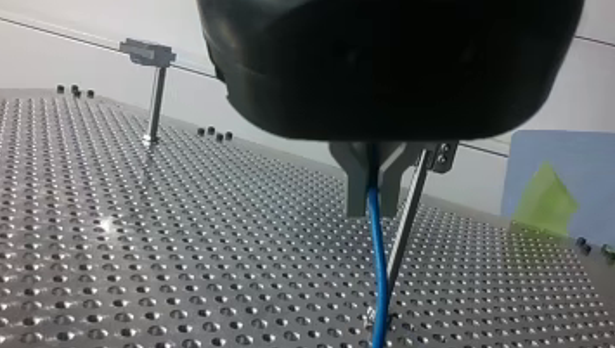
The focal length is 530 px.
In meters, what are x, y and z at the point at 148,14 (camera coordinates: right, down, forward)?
(-0.461, -0.462, 1.567)

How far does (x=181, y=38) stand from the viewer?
154.0 cm

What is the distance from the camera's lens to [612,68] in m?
1.16

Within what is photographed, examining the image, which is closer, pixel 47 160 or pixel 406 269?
pixel 406 269

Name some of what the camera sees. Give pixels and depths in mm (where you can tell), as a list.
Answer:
- blue cable (381, 284)
- thin post (407, 215): 318 mm

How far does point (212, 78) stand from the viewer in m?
1.28

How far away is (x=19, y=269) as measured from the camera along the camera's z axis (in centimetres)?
30.2

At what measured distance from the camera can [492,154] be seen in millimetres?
1100

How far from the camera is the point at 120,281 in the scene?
0.31 metres

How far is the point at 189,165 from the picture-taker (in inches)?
22.87

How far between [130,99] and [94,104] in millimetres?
609

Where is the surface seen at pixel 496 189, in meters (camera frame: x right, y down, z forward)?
(0.402, 0.033, 1.106)

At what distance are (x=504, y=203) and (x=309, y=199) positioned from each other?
0.53m

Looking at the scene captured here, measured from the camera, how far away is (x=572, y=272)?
20.55 inches

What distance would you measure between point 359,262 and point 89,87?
1193 millimetres

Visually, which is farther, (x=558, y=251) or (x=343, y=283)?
(x=558, y=251)

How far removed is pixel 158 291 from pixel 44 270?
64 millimetres

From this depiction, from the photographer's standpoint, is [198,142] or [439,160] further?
[198,142]
